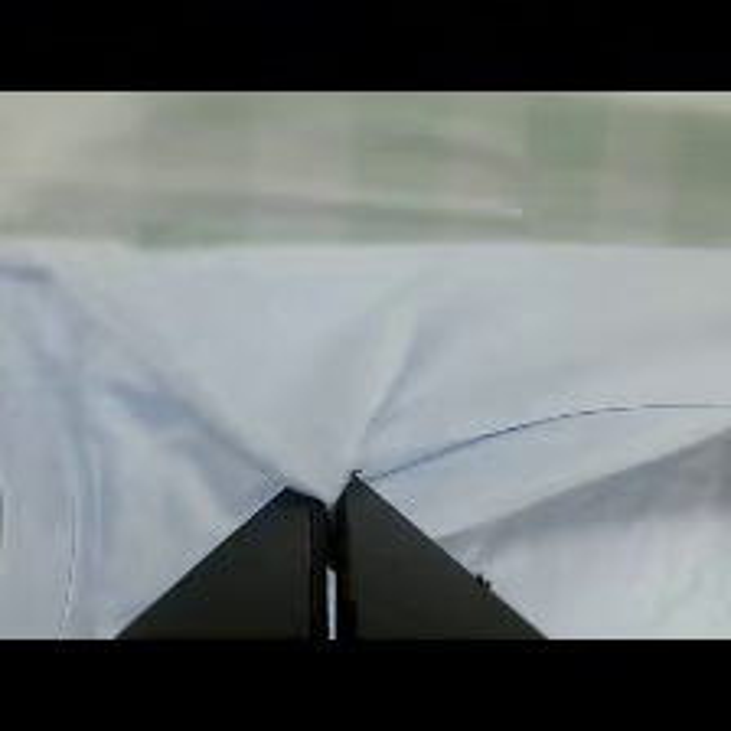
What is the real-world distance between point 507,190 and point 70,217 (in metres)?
0.174

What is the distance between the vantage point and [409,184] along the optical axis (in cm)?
31.0

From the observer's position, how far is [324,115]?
0.964 ft

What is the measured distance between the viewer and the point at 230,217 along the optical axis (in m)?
0.285

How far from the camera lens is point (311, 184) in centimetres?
29.5

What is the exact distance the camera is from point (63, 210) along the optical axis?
264mm

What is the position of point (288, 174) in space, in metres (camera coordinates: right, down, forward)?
(-0.019, -0.076, 0.291)

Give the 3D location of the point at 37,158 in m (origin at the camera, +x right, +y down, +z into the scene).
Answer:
(-0.100, -0.073, 0.259)

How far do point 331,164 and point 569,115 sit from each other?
0.112 m

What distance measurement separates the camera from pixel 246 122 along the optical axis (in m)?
0.283

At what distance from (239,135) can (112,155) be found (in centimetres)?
4.6

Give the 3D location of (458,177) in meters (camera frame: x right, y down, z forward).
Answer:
(0.048, -0.081, 0.317)

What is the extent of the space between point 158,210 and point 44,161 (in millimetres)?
40

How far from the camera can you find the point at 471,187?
32.0cm

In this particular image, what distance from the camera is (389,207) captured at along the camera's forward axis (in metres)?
0.308

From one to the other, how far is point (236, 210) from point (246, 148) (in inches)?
0.89

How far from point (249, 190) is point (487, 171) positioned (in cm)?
10.1

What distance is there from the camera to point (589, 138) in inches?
13.32
